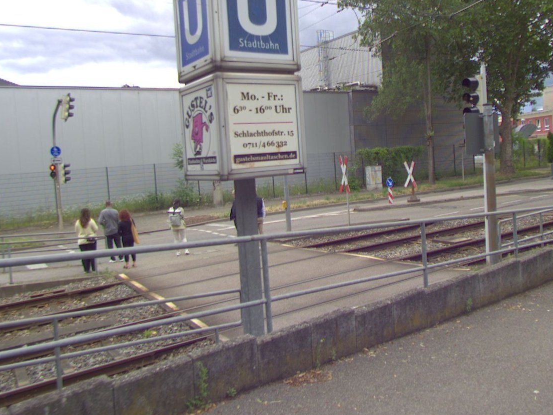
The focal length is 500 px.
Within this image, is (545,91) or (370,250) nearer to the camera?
(370,250)

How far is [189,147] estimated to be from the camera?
4183 mm

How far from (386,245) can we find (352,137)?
981 inches

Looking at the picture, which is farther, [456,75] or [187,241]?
[456,75]

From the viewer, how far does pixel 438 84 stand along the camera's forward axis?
110 feet

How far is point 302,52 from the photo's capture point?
12.9ft

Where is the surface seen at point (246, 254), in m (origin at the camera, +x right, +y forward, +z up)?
(-0.81, 13.57, -1.21)

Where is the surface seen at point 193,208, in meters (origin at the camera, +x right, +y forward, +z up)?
(-4.62, 27.52, -0.02)

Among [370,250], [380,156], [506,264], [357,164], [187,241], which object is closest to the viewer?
[506,264]

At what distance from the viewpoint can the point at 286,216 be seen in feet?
73.5

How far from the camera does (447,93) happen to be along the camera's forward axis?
36.4 m

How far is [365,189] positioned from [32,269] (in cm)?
2393

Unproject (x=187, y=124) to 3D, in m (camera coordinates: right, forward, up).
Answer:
(-0.75, 4.13, 0.67)

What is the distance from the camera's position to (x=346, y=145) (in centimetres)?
3799

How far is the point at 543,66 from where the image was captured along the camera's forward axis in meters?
38.5

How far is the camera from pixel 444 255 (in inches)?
494

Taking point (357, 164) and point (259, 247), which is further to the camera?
point (357, 164)

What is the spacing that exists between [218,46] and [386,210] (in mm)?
18622

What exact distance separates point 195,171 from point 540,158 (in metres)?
49.5

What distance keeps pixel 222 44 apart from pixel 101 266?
1115 centimetres

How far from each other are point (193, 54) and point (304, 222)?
16066mm

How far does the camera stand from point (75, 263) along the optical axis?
1395cm

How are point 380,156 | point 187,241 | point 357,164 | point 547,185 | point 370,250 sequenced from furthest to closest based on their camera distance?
point 357,164
point 380,156
point 547,185
point 187,241
point 370,250
